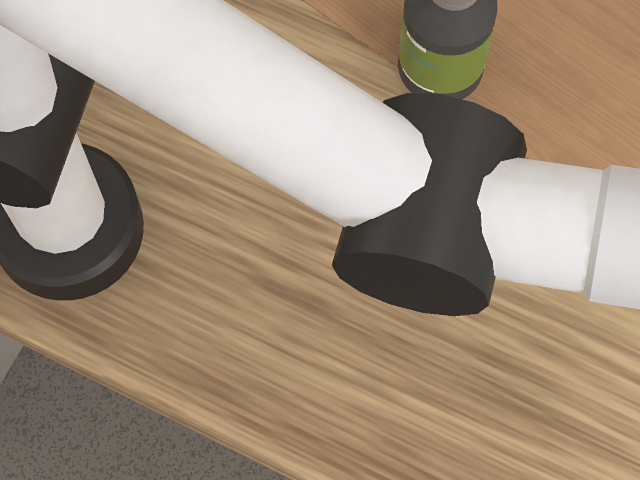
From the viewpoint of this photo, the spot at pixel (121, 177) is 819 mm away.
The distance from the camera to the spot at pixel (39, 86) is 631 mm.
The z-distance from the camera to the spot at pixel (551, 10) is 892 mm.
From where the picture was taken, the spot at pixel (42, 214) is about 747 mm away.
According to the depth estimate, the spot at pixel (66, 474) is 1722 mm from the camera.
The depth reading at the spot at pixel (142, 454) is 1730 mm.
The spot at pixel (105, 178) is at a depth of 819 mm.
